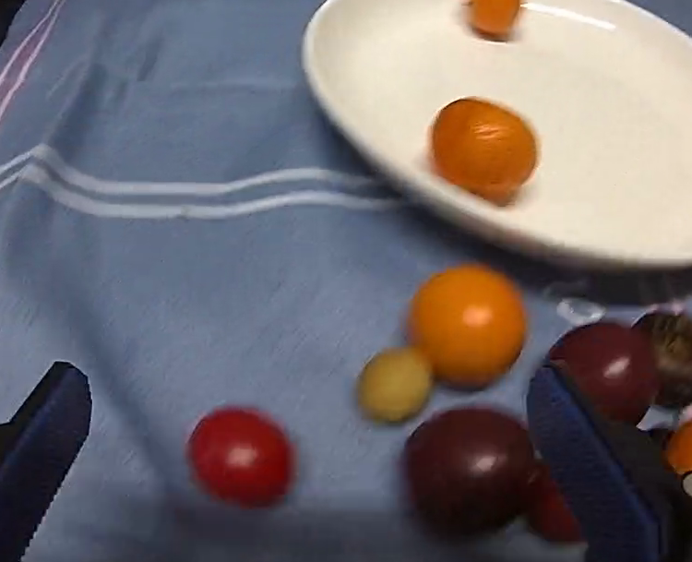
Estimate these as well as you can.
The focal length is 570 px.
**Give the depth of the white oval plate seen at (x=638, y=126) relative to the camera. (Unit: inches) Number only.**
10.8

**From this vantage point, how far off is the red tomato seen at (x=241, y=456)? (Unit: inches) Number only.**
5.7

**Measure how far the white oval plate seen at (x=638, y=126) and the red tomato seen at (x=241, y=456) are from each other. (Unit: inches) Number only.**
10.3

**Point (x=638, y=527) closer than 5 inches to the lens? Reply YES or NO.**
YES

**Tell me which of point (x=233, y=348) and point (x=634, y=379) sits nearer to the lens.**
point (x=634, y=379)

